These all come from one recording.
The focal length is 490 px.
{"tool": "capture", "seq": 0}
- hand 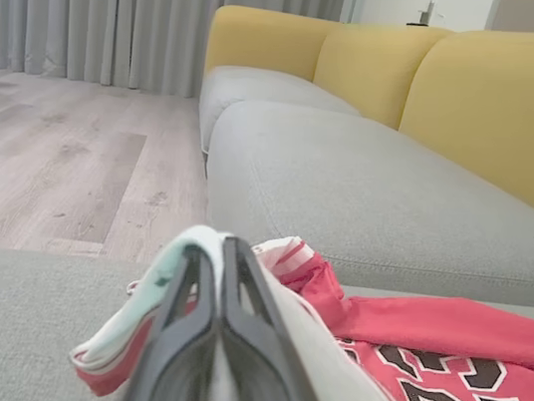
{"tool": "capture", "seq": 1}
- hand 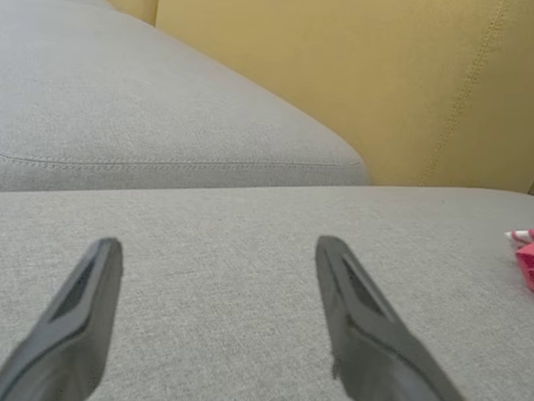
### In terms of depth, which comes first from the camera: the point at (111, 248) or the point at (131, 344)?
The point at (111, 248)

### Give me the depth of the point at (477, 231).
About 0.43 m

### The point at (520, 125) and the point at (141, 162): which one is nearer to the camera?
The point at (141, 162)

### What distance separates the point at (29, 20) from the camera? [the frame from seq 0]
About 3.25 m

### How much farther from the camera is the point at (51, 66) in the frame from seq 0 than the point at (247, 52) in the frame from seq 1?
2.30 m

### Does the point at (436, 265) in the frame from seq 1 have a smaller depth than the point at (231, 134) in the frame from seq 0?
Yes

